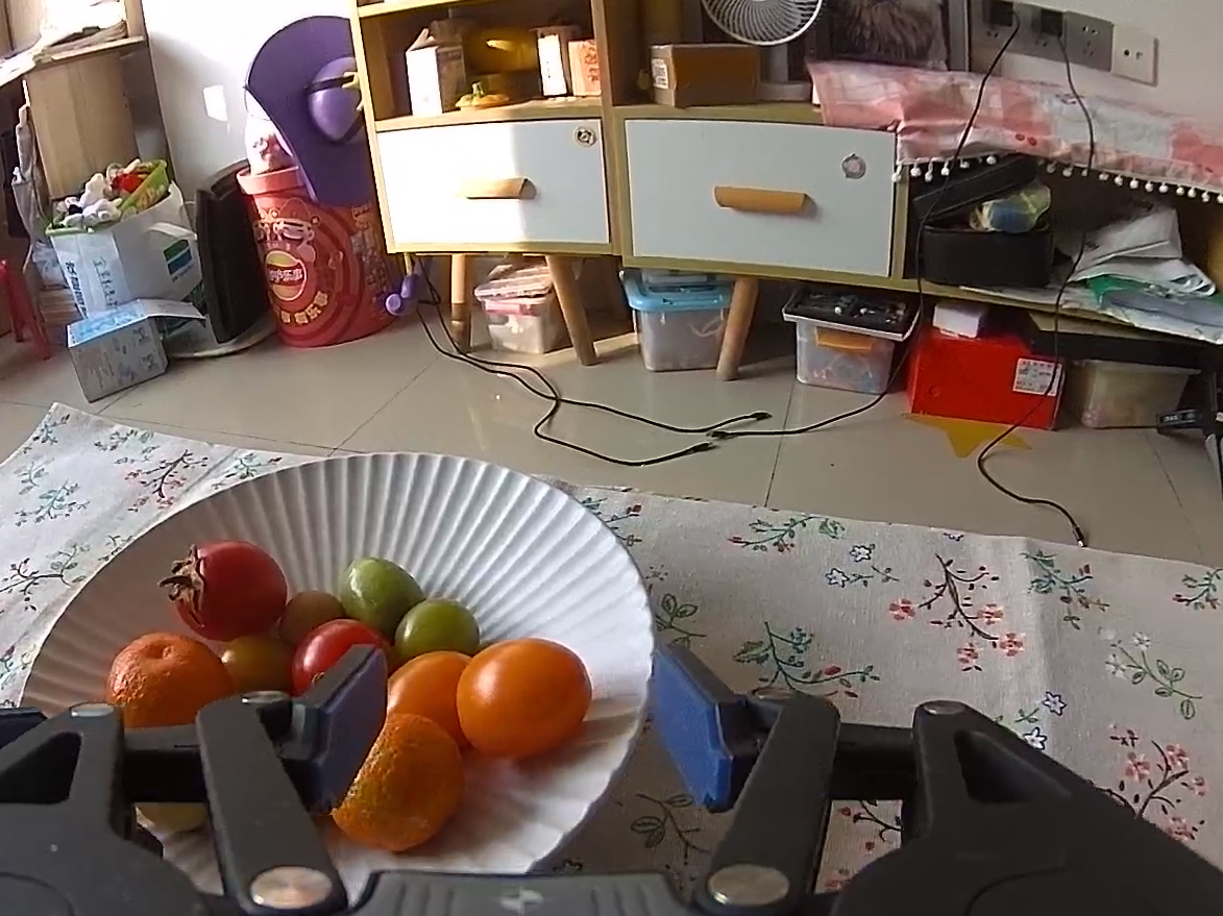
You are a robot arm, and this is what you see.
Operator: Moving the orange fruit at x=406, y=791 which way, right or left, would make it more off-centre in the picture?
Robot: left
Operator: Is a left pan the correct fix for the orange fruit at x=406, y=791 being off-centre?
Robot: yes
